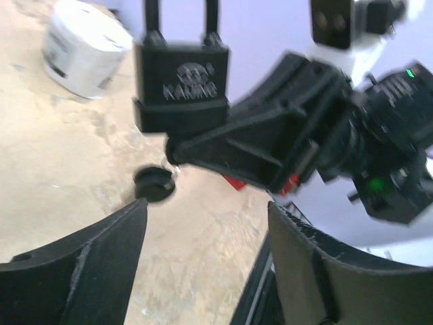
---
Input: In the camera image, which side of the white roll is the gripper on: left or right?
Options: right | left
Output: right
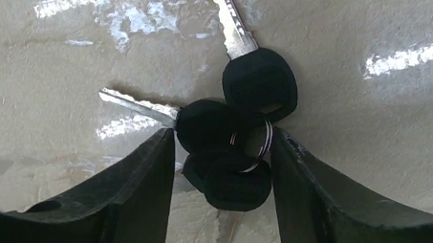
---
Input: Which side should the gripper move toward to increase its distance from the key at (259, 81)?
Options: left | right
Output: left
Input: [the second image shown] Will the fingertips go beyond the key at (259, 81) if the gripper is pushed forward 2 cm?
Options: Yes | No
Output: Yes
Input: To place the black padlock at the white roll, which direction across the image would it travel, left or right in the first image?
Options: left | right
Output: left
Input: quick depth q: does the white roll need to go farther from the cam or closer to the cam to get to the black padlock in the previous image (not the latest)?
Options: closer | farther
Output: closer
